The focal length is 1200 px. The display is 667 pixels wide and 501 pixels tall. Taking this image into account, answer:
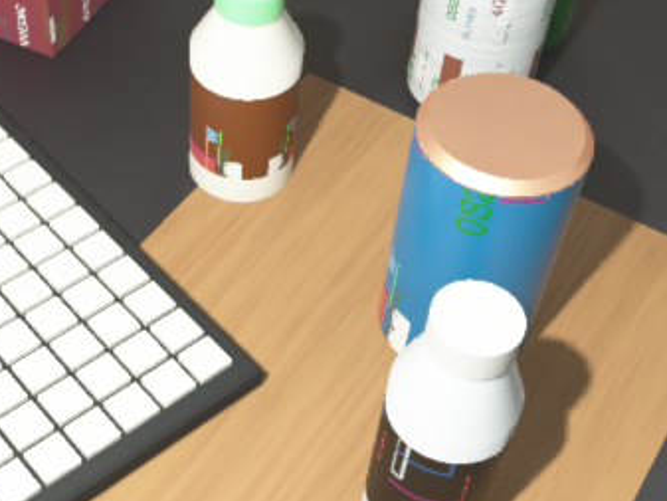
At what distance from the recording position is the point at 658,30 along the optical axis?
27.56 inches

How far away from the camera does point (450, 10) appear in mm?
582

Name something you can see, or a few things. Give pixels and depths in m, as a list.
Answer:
- can [483,197]: 0.436 m
- bottle [244,86]: 0.525 m

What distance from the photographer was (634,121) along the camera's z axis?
647mm

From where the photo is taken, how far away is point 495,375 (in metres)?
0.387
